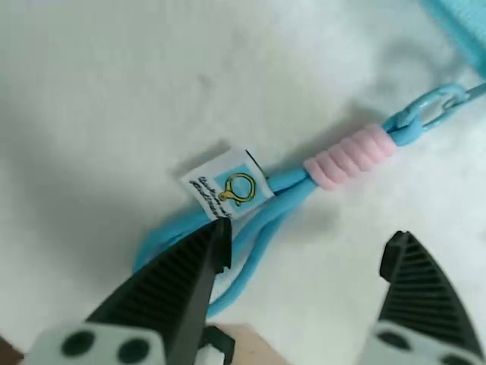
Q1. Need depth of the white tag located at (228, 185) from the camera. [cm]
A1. Roughly 15.4 centimeters.

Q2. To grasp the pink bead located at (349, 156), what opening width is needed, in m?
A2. Around 0.016 meters across.

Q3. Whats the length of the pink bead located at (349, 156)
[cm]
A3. I'd guess 3.4 centimeters.

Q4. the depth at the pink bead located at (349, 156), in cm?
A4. The pink bead located at (349, 156) sits about 14.1 centimeters away.

